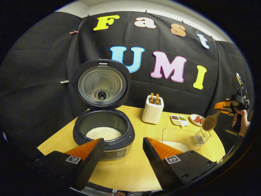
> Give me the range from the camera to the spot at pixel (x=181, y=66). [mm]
702 millimetres
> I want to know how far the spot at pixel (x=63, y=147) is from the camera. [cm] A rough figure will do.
26 centimetres
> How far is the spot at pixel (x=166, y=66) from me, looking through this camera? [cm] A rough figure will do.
73 centimetres
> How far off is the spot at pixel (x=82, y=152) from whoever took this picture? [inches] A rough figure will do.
3 inches
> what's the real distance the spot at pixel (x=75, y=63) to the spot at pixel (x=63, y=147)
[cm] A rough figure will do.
93 centimetres
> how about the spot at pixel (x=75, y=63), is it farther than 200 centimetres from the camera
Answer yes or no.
no
